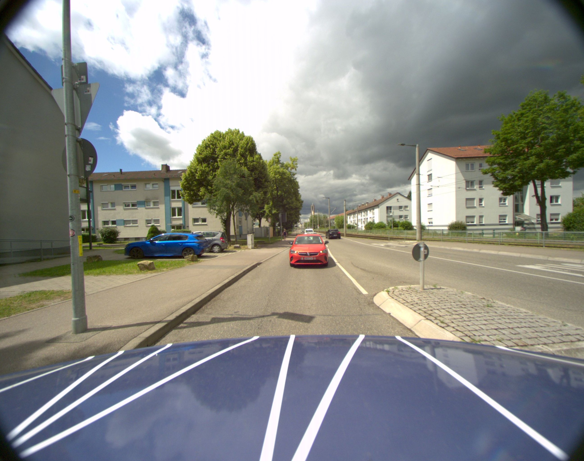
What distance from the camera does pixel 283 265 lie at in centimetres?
1032

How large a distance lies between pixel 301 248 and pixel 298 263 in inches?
36.9

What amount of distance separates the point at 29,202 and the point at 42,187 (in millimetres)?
1248

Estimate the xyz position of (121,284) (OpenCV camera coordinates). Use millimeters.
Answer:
(-5413, 1619, 6452)

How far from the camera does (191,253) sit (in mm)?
11265

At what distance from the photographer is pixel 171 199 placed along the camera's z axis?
30141 millimetres

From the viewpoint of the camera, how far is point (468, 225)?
28835 mm

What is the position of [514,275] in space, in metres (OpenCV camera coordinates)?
(7.30, 1.39, 6.75)

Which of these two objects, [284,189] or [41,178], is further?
[284,189]

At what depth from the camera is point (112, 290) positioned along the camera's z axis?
5722mm

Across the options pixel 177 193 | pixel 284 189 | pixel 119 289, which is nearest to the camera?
pixel 119 289

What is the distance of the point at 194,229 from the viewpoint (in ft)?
98.4

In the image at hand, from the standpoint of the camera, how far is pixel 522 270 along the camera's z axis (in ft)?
24.3

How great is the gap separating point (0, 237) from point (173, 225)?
19870mm

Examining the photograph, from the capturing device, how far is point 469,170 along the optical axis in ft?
103

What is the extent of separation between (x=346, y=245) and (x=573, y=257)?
1271cm

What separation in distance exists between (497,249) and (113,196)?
4313 centimetres

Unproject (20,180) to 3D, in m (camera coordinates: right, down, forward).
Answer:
(-14.94, -2.86, 11.24)

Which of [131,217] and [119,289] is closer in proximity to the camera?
[119,289]

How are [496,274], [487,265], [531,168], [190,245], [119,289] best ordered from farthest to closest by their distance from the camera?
[531,168] → [190,245] → [487,265] → [496,274] → [119,289]

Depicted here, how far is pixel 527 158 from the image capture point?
20.6 metres

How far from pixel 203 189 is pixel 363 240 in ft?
63.2

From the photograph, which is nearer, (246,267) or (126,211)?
(246,267)
